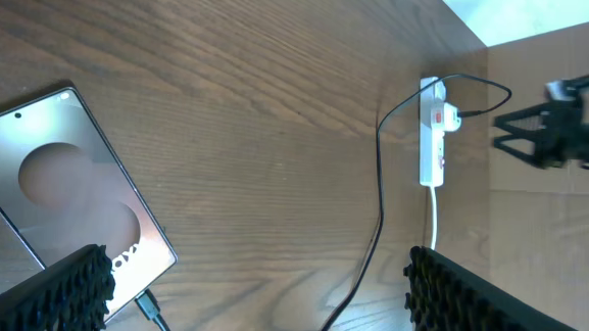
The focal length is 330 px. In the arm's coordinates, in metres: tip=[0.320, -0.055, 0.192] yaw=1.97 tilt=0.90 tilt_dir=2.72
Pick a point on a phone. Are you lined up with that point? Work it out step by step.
Phone: pixel (37, 156)
Where the gripper would land if lowered vertically: (83, 212)
Gap right in the picture ≈ -0.031 m
Gap up in the picture ≈ 0.038 m
Picture right, in the arm's axes = (cos(yaw), sin(yaw)) = (cos(1.97), sin(1.97)) = (-0.389, 0.921)
Picture up, in the arm's axes = (-sin(yaw), cos(yaw)) = (-0.921, -0.389)
Move = gap right * picture right + gap up * picture up = -0.031 * (-0.389, 0.921) + 0.038 * (-0.921, -0.389) = (-0.023, -0.043) m
New position = tip + move = (0.320, -0.055) + (-0.023, -0.043) = (0.297, -0.098) m
Distance to move = sqrt((-0.023)^2 + (-0.043)^2) = 0.049 m
Lined up (within 0.02 m)? 0.049 >= 0.02, so no
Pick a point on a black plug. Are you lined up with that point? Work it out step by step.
Black plug: pixel (146, 300)
Where the gripper would land if lowered vertically: (83, 212)
Gap right in the picture ≈ 0.052 m
Gap up in the picture ≈ -0.074 m
Picture right, in the arm's axes = (cos(yaw), sin(yaw)) = (cos(1.97), sin(1.97)) = (-0.389, 0.921)
Picture up, in the arm's axes = (-sin(yaw), cos(yaw)) = (-0.921, -0.389)
Move = gap right * picture right + gap up * picture up = 0.052 * (-0.389, 0.921) + (-0.074) * (-0.921, -0.389) = (0.048, 0.077) m
New position = tip + move = (0.320, -0.055) + (0.048, 0.077) = (0.368, 0.022) m
Distance to move = sqrt(0.048^2 + 0.077^2) = 0.091 m
Lined up (within 0.02 m)? 0.091 >= 0.02, so no
